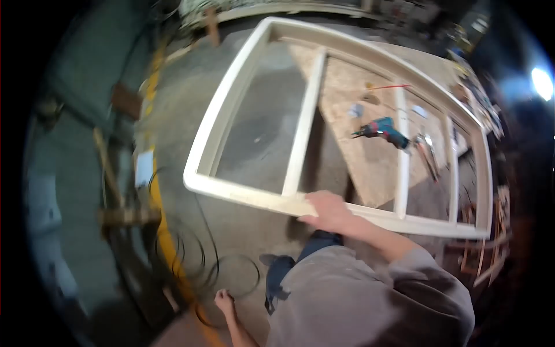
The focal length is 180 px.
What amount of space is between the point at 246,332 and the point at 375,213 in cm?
62.1

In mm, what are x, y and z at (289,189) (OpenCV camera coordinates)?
(-21, 37, 589)

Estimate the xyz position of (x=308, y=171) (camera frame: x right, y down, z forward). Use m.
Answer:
(0.106, -0.055, 1.482)

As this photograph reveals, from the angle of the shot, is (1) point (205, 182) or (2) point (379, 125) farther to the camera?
(2) point (379, 125)

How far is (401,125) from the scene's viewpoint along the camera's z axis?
75.9cm

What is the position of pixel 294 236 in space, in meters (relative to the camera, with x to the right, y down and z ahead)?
(-0.007, 0.475, 1.394)

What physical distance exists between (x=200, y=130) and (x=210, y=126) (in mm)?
32

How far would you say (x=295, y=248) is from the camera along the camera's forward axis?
1.375 meters

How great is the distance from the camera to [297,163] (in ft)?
1.976

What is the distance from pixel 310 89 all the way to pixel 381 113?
0.376 meters

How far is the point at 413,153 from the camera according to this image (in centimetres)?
73.7

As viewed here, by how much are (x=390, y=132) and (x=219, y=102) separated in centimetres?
68.7

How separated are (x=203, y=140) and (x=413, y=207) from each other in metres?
2.005

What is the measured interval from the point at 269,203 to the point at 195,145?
286 mm

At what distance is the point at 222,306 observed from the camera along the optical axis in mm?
497

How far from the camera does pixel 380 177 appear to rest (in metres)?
0.675

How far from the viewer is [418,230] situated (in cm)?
52.0

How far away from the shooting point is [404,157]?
668mm

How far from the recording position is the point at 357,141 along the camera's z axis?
703mm

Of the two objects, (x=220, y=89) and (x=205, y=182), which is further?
(x=220, y=89)

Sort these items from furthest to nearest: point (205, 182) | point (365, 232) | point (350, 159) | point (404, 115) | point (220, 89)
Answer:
point (404, 115) → point (350, 159) → point (220, 89) → point (205, 182) → point (365, 232)

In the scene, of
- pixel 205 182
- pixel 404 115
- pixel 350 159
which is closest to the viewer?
pixel 205 182

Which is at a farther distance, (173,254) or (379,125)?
(173,254)
